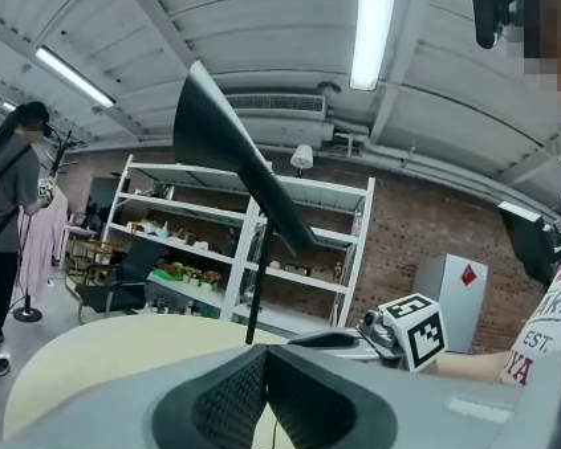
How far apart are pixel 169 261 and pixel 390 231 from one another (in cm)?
278.5

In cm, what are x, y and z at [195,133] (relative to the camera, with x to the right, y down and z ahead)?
(-10.0, -11.3, 22.2)

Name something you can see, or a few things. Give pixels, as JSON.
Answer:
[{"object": "stem", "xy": [256, 299]}]

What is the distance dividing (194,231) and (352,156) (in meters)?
2.162

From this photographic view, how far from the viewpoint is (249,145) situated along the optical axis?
0.268m

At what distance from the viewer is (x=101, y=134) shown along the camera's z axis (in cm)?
342.4

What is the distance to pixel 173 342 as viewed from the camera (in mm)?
551

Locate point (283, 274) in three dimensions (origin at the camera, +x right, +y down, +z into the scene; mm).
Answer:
(26, 422, 1641)

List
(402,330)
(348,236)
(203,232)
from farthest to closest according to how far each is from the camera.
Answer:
(203,232)
(348,236)
(402,330)

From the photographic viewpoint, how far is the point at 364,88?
1.336 meters

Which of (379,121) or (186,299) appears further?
(186,299)

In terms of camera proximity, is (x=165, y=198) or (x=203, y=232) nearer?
(x=165, y=198)

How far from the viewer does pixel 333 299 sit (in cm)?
209.2

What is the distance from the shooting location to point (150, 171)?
2.358 m

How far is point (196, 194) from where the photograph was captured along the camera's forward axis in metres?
2.684

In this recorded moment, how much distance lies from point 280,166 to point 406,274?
2.011 metres

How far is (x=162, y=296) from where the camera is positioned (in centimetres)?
217.8

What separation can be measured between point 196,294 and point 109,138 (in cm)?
436.8
